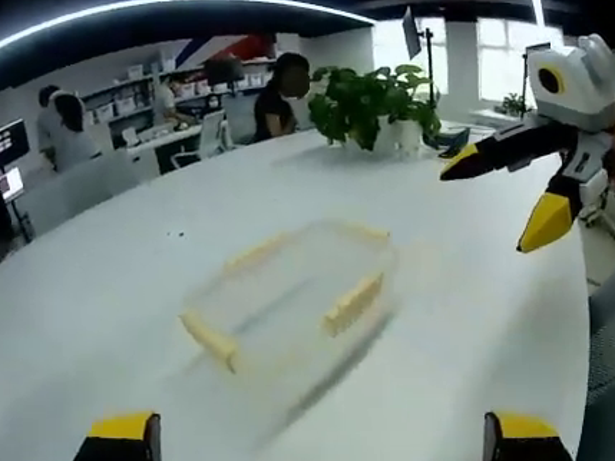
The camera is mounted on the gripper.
[request] Report the point-to-point distance between the white table located at <101, 358> and the spot at pixel <453, 152>.
[reply] Somewhere around 98.0 centimeters.
[request] Depth of the food container located at <290, 304> from the viewer?
[reply] Its depth is about 30.9 centimeters.
[request] Next, the distance between the food container located at <290, 304> and the spot at pixel <489, 100>.
[reply] Around 543.4 centimeters, point to point.
[request] What's the depth of the white table located at <101, 358> in this frame?
[reply] Looks like 25.4 centimeters.
[request] What's the camera-distance offset of the spot at pixel <192, 37> beyond the spot at pixel <566, 325>?
[reply] 436.6 centimeters, approximately.
[request] What's the depth of the spot at pixel <453, 152> in this frame?
[reply] About 85.0 centimeters from the camera.
